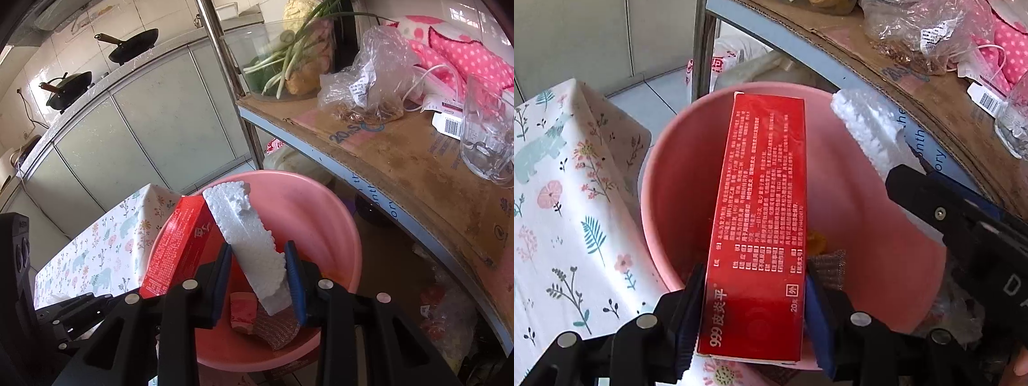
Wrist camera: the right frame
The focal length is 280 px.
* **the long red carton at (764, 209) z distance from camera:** 4.7 inches
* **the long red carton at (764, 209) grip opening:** 1.6 inches
